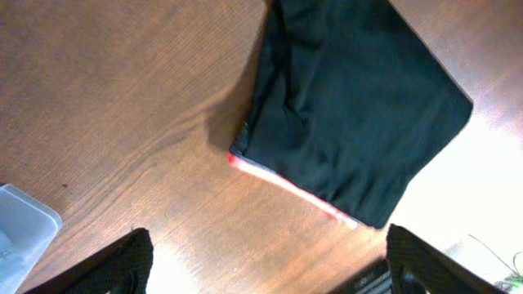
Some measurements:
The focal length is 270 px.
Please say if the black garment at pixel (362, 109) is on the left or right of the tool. right
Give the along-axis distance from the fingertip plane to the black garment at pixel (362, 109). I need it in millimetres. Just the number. 185
